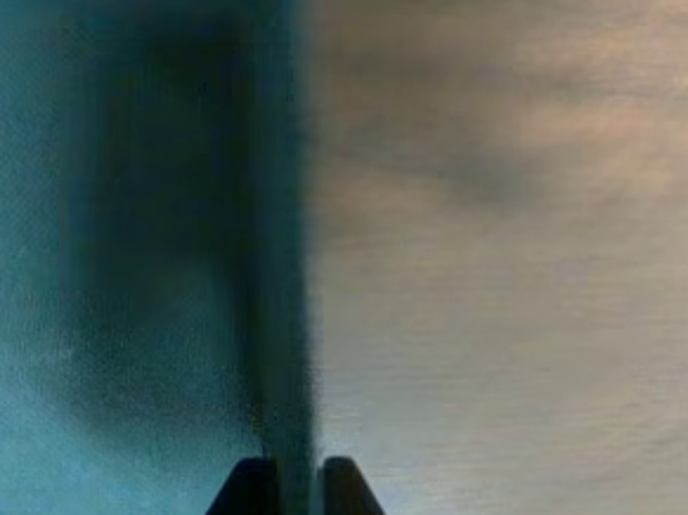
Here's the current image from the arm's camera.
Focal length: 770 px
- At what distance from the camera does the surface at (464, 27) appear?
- 141 mm.
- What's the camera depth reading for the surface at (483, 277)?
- 148 mm.
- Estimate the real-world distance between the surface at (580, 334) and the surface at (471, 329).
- 22 mm.
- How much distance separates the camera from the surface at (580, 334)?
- 154 mm.
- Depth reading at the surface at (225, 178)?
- 134 mm.
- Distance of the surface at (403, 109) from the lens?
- 141 mm.
